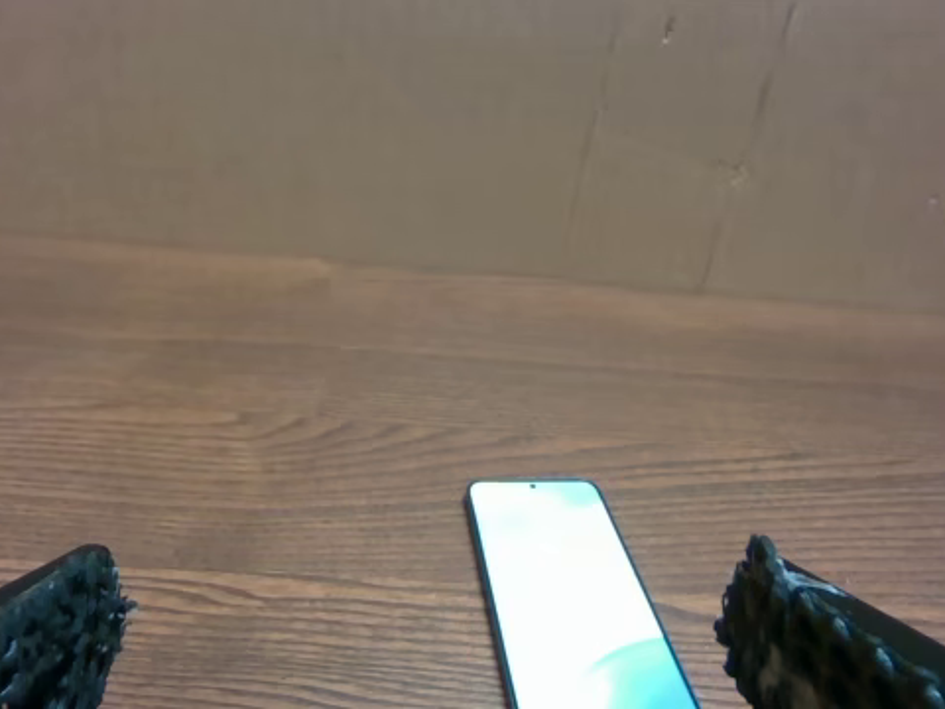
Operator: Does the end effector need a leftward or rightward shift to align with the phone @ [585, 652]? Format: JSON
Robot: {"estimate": "right"}
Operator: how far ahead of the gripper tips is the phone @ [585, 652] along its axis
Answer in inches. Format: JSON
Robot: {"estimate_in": 4.6}
